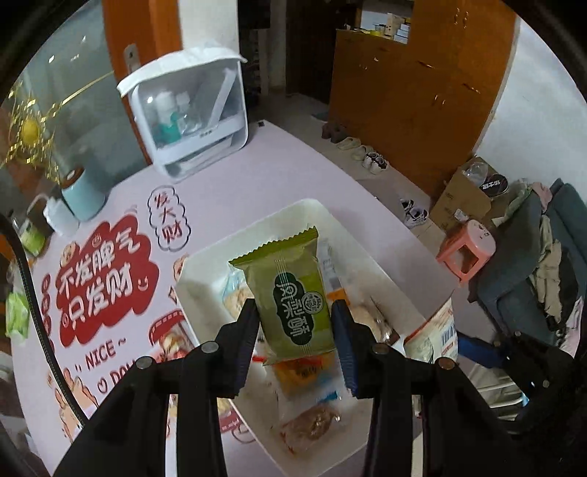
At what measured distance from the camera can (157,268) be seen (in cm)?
37.3

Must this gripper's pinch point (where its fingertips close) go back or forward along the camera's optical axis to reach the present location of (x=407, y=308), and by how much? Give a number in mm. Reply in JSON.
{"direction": "forward", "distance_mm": 129}

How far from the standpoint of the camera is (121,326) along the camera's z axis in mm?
305

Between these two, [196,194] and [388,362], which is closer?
[388,362]

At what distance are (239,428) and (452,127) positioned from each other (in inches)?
70.11

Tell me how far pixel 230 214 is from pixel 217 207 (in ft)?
0.116

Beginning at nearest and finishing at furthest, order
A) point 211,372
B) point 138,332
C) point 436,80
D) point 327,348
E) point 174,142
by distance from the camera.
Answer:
point 211,372
point 327,348
point 138,332
point 174,142
point 436,80

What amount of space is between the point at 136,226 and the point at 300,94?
10.107 ft

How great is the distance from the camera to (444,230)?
53.15 inches

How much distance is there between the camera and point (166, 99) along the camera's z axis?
0.348m

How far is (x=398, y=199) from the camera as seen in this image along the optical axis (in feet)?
3.051

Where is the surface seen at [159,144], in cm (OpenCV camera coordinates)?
(-28.8, -22.8, 39.3)

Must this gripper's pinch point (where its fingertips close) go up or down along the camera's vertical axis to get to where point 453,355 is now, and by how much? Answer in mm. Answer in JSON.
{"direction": "down", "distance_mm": 51}

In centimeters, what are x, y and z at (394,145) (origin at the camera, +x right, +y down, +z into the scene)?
(84.3, -84.3, 157.4)

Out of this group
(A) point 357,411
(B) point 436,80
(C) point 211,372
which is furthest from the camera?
(B) point 436,80

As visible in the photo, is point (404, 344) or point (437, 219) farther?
point (437, 219)

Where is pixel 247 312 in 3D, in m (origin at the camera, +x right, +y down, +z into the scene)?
(-0.022, 0.031, 0.107)

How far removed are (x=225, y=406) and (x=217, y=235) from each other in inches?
11.82

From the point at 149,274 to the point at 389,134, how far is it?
73.56 inches

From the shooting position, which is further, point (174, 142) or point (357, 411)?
point (174, 142)

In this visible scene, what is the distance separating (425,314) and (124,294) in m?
0.551

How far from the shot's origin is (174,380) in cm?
6.5

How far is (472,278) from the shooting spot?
1135 millimetres

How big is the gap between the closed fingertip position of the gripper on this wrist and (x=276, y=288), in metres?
0.024

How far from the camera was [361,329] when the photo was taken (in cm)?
9.1

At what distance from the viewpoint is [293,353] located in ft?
0.355

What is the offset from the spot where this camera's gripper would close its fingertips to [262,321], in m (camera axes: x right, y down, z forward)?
(-0.015, 0.003, -0.019)
